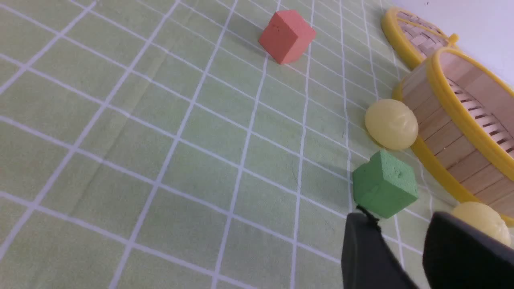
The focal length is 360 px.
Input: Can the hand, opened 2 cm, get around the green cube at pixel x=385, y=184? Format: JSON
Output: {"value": false}
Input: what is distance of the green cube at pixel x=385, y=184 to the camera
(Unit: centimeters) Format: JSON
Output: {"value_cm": 27.3}
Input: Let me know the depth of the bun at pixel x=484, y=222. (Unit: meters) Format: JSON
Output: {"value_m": 0.308}
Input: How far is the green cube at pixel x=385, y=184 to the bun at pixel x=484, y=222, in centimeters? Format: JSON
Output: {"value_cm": 10.8}
